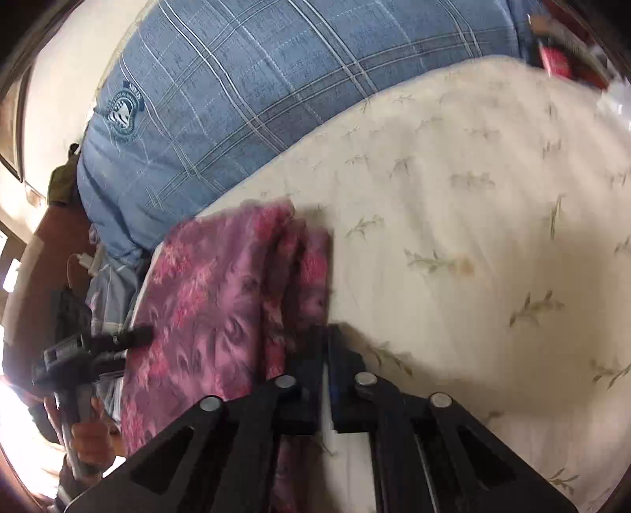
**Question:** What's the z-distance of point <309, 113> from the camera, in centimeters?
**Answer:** 28.2

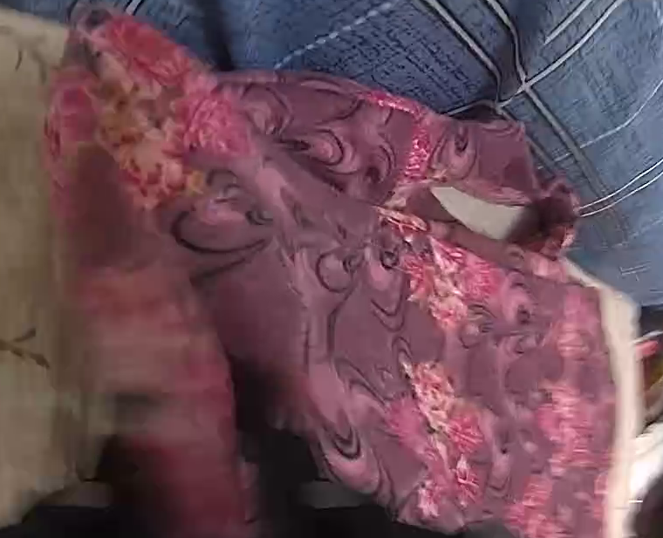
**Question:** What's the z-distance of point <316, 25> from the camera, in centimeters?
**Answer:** 14.7

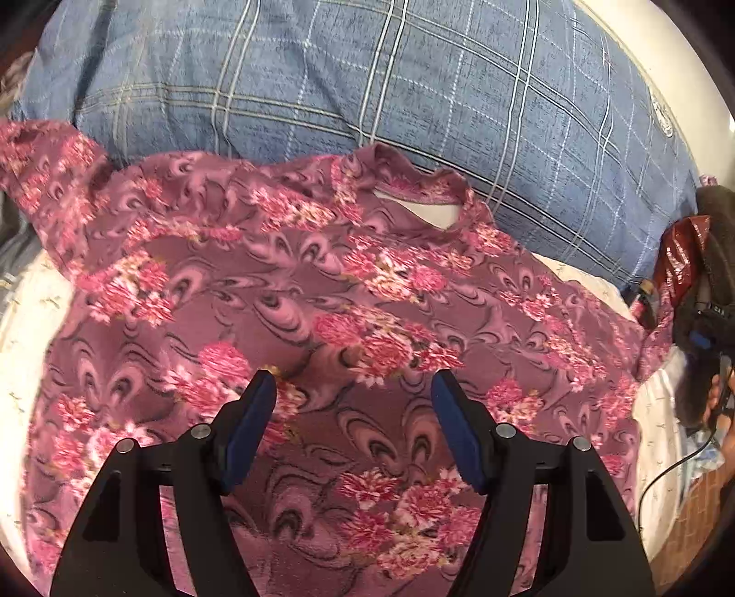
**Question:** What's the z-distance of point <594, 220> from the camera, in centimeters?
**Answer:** 24.9

